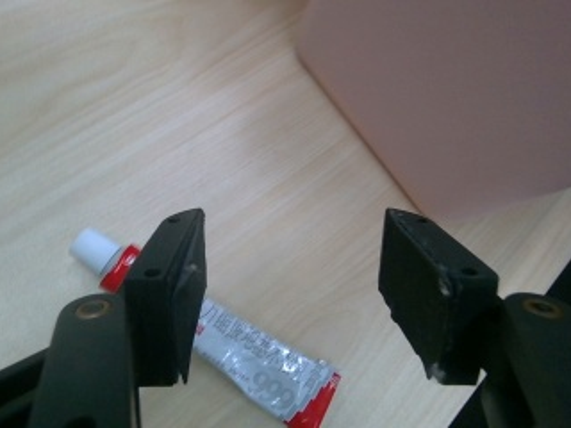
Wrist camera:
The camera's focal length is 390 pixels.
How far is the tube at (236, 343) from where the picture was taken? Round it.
Relative to the camera, the tube at (236, 343) sits at a depth of 16 cm.
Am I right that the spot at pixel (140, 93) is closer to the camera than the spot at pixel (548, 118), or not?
Nope
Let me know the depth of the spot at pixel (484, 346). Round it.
Relative to the camera, the spot at pixel (484, 346) sits at a depth of 8 cm.
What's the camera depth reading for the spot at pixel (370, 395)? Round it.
The spot at pixel (370, 395) sits 19 cm from the camera.
